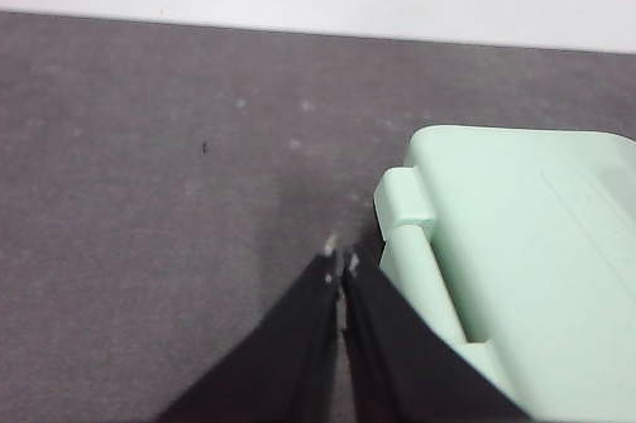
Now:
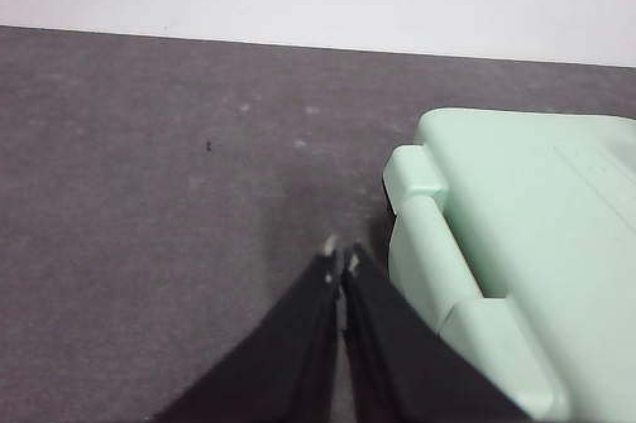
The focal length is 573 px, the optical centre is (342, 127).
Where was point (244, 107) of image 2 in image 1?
[240, 104]
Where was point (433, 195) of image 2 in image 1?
[421, 224]
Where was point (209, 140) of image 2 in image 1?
[205, 141]
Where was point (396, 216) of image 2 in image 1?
[385, 243]
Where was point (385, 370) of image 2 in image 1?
on the gripper
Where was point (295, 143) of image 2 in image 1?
[290, 143]
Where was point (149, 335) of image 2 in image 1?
[148, 355]
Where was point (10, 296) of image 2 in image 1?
[14, 314]
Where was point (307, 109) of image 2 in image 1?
[303, 104]
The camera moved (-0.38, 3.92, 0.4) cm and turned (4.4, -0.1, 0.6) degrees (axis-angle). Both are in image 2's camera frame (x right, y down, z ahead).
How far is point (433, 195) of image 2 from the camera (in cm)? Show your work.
Same point in image 1: (421, 224)
Lens distortion: small
Corrected for the turn = (421, 224) rotated by (-4.4, 0.1, -0.6) degrees = (425, 269)
Parallax in y = 269 - 195 = 74 px
Pixels from centre = 269 - 127 = 142 px
Depth = (focal length * move down - pixels from centre * move ahead) / parallax = (573 * 3.92 - 142 * 0.4) / 74 = (2246.16 - 56.8) / 74 = 2189.36 / 74 = 29.6 cm
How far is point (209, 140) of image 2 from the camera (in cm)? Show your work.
Same point in image 1: (205, 141)
Lens distortion: small
Corrected for the turn = (205, 141) rotated by (-4.4, 0.1, -0.6) degrees = (206, 187)
Parallax in y = 187 - 140 = 47 px
Pixels from centre = 187 - 127 = 60 px
Depth = (focal length * move down - pixels from centre * move ahead) / parallax = (573 * 3.92 - 60 * 0.4) / 47 = (2246.16 - 24) / 47 = 2222.16 / 47 = 47.3 cm
